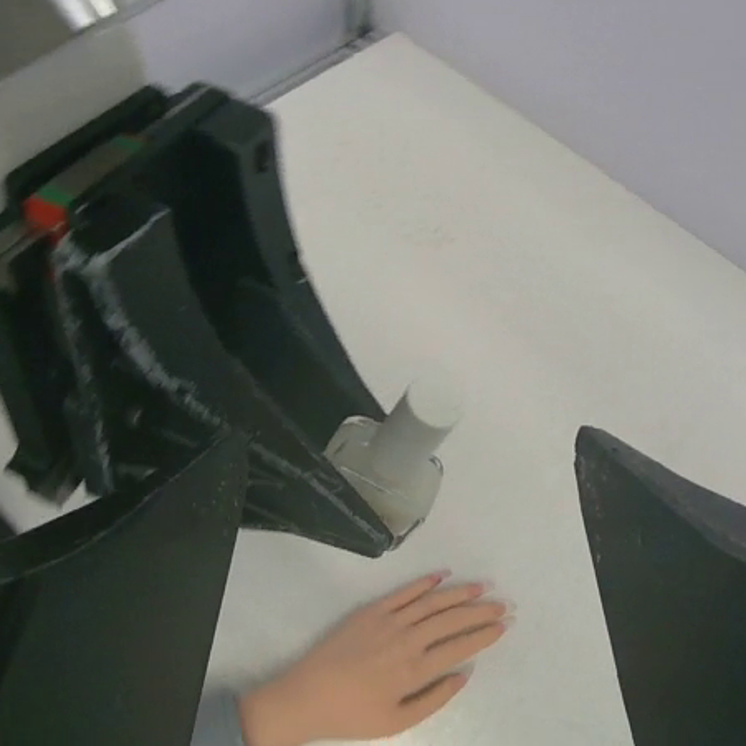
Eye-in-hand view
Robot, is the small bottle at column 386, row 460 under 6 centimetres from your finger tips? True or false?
true
